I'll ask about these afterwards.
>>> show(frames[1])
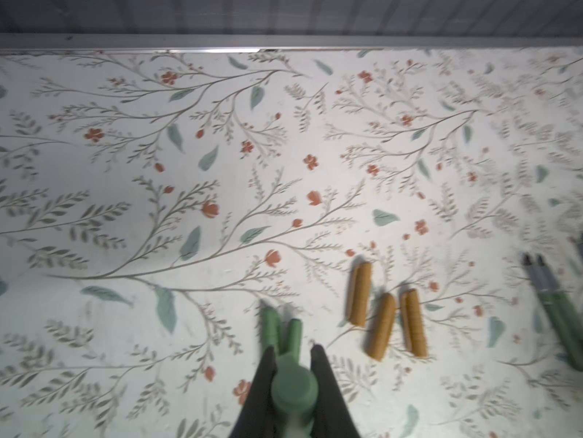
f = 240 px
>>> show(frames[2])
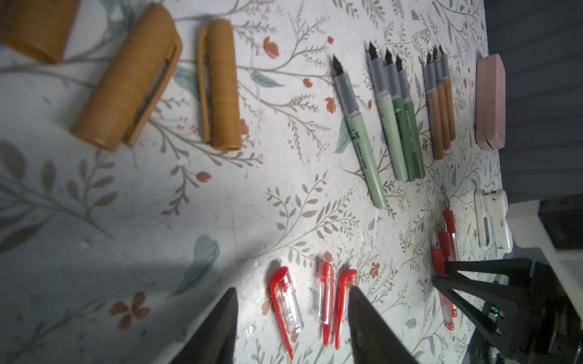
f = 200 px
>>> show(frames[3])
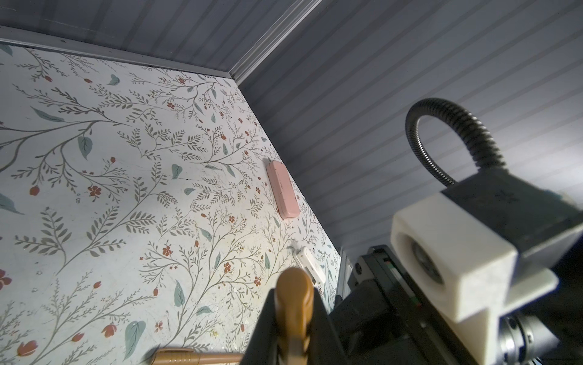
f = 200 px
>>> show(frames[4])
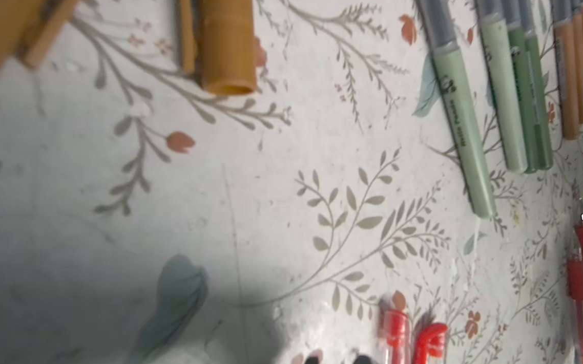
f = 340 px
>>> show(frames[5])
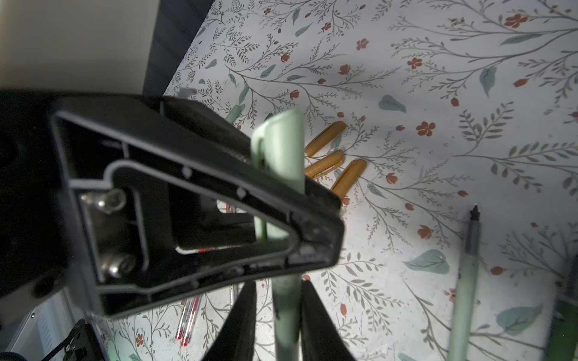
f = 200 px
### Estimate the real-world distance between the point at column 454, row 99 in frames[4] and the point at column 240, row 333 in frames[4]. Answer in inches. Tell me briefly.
~4.8 in

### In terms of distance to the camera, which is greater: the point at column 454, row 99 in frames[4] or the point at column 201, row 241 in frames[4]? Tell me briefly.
The point at column 454, row 99 in frames[4] is the farther one.

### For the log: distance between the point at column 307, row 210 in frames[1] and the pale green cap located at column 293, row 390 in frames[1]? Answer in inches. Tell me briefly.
roughly 7.8 in

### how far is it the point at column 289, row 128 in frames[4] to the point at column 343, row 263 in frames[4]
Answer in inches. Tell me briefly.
Roughly 1.8 in.

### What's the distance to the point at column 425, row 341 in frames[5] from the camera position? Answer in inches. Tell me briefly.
It's roughly 6.7 in from the lens.

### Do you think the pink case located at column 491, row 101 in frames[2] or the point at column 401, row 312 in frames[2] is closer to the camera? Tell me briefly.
Going with the point at column 401, row 312 in frames[2].

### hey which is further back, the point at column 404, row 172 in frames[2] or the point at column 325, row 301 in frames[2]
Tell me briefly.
The point at column 404, row 172 in frames[2] is further away.

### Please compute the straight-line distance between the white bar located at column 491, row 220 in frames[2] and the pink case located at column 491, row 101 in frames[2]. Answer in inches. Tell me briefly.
I get 7.9 in.

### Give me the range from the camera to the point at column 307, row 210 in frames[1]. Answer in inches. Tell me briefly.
Its depth is about 10.0 in.

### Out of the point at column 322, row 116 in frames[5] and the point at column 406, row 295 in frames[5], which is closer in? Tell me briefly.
Closer: the point at column 406, row 295 in frames[5]

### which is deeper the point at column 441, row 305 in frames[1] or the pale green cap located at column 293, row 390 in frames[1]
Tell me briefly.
The point at column 441, row 305 in frames[1] is the farther one.

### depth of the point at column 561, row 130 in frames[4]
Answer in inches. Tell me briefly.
That's 9.5 in.

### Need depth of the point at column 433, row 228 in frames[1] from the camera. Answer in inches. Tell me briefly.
10.9 in.

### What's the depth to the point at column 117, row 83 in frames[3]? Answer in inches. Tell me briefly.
It's 13.3 in away.

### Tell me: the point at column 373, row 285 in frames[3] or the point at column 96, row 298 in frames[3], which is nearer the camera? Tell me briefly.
The point at column 373, row 285 in frames[3] is nearer.

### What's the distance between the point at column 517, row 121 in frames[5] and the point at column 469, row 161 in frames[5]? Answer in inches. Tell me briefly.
Roughly 2.0 in.

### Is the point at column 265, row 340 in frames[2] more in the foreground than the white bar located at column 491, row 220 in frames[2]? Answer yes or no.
Yes

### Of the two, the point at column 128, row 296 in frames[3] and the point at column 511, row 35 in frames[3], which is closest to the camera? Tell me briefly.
The point at column 128, row 296 in frames[3] is nearer.

